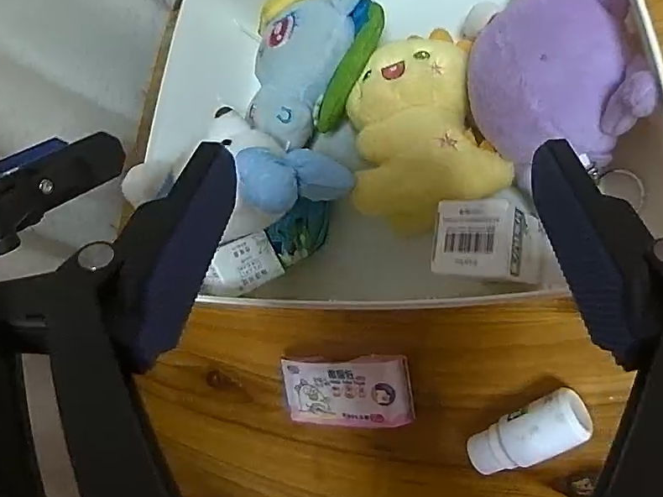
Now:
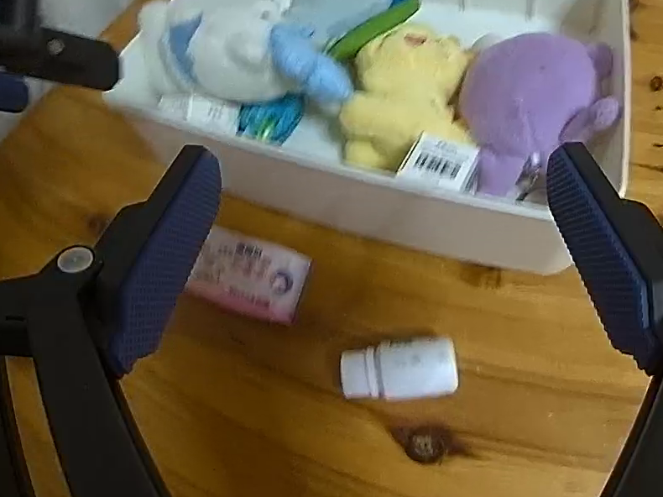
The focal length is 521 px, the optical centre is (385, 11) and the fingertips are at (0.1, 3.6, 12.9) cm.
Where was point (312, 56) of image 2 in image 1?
[289, 170]
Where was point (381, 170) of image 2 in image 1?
[423, 243]
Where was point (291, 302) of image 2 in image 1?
[403, 406]
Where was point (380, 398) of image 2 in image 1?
[518, 468]
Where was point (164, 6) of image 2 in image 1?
[140, 171]
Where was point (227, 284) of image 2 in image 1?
[338, 411]
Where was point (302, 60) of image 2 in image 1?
[278, 184]
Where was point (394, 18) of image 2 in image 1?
[364, 48]
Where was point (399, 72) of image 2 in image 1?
[392, 123]
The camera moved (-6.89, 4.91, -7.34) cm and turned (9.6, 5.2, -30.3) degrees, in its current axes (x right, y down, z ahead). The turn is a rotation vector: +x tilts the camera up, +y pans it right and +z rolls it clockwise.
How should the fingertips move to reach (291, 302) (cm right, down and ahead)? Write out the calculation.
Match in image 1: (403, 406)
Lens distortion: too large to triangulate
Depth by eye: about 24.0 cm
Right of the camera: about -4.9 cm
Down from the camera: about 15.3 cm
Offset = (right, down, depth) - fingertips = (-4.9, 15.3, 24.0) - (0.1, 3.6, 12.9) = (-5.0, 11.7, 11.1) cm
Would the fingertips close on that exact spot? no
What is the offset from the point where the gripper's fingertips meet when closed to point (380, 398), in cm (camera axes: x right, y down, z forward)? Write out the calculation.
Match in image 1: (518, 468)
Lens distortion: too large to triangulate
Depth by eye: about 21.1 cm
Right of the camera: about -0.3 cm
Down from the camera: about 19.7 cm
Offset = (right, down, depth) - fingertips = (-0.3, 19.7, 21.1) - (0.1, 3.6, 12.9) = (-0.4, 16.1, 8.2) cm
Would the fingertips close on that exact spot? no
